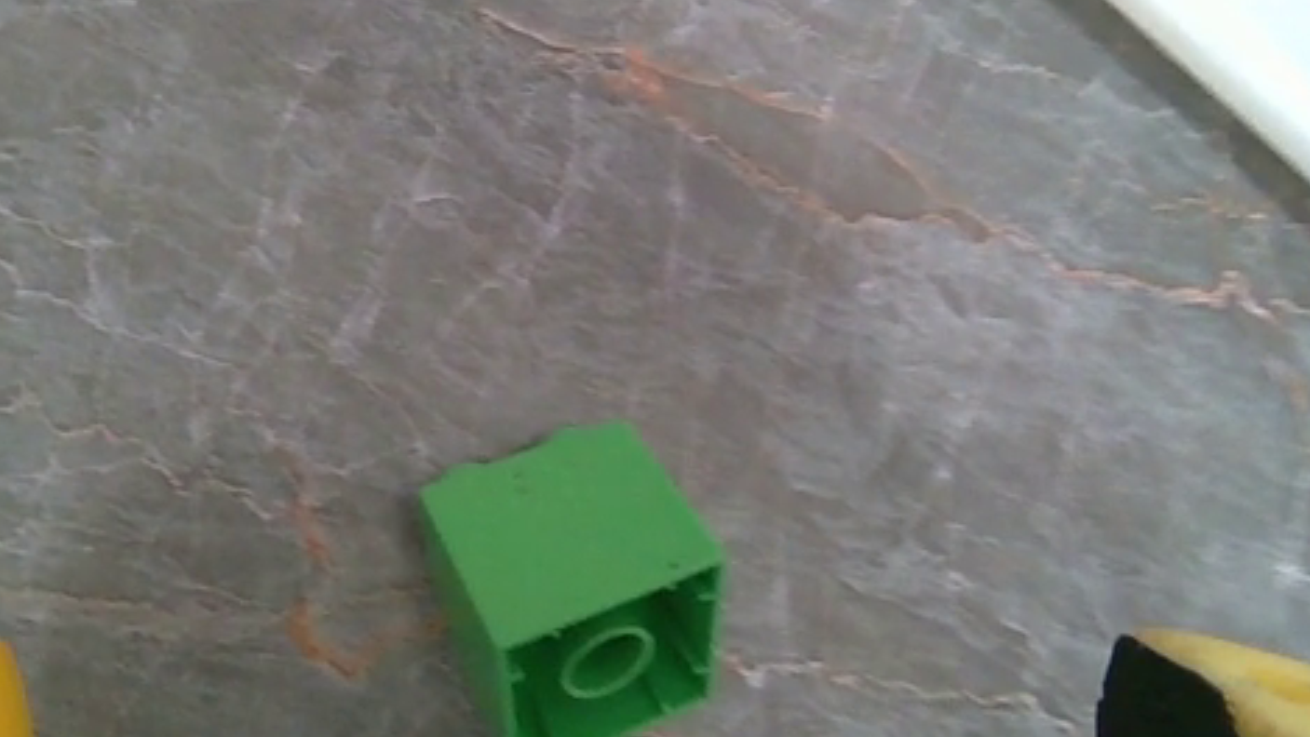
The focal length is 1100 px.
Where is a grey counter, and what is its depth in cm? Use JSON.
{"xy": [222, 118], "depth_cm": 16.3}
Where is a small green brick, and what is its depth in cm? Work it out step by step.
Location: (579, 593)
Edge pixels: (528, 446), (641, 729)
Span in pixels = sqrt((641 - 528)^2 + (729 - 446)^2) = 305 px
Physical span: about 4.2 cm
Distance from the camera = focal length * physical span / span in pixels = 1100 * 4.2 / 305 = 15.1 cm
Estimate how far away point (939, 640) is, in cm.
17.8
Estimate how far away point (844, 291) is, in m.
0.186
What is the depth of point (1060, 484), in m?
0.190
